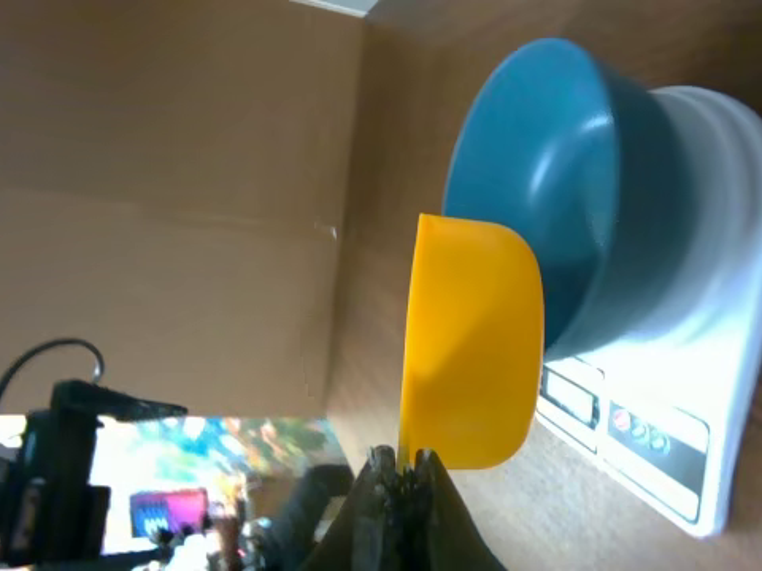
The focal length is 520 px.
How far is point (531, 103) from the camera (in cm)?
30.0
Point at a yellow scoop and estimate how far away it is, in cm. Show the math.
Pixel: (473, 322)
Edge pixels: (405, 339), (541, 350)
Span in the image = sqrt((541 - 405)^2 + (350 - 339)^2) = 136 px
True span: about 2.8 cm
Depth = focal length * true span / span in the image = 520 * 2.8 / 136 = 10.7 cm
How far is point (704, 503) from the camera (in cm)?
24.8
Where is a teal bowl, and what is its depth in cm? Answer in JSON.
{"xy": [569, 173], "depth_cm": 32.1}
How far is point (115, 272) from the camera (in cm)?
93.0
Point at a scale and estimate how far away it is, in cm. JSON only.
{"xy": [643, 402], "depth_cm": 28.1}
